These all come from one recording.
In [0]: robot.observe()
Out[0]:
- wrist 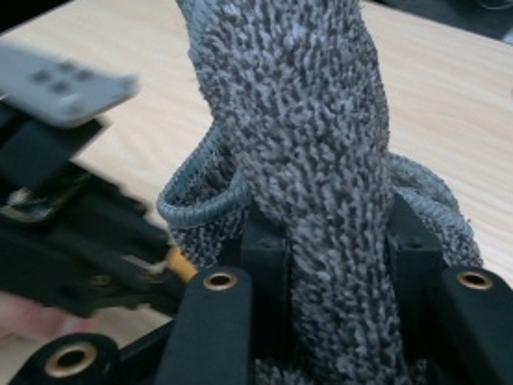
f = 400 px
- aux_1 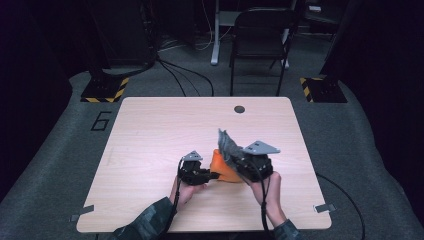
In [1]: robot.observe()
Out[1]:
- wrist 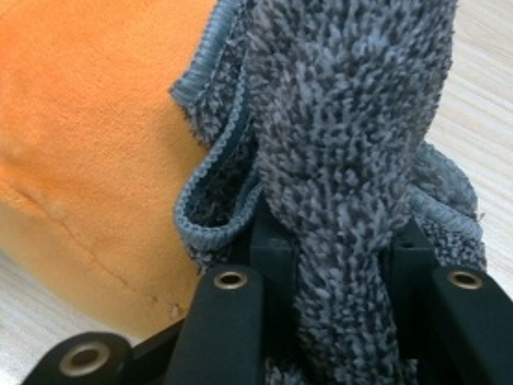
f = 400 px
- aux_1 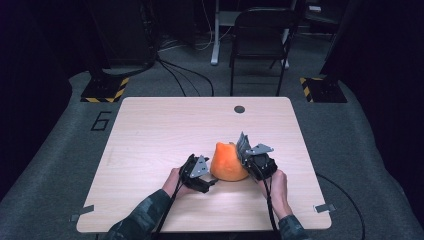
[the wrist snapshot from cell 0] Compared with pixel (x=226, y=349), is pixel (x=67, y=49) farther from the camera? yes
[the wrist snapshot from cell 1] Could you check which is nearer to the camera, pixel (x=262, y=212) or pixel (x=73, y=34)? pixel (x=262, y=212)
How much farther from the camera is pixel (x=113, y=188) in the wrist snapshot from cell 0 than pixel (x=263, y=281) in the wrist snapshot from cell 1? 15 cm
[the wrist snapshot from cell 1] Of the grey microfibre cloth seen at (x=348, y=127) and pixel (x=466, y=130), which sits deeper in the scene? pixel (x=466, y=130)
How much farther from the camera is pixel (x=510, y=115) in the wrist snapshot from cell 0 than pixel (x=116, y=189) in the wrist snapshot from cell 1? 24 cm
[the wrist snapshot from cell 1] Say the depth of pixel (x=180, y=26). about 12 cm
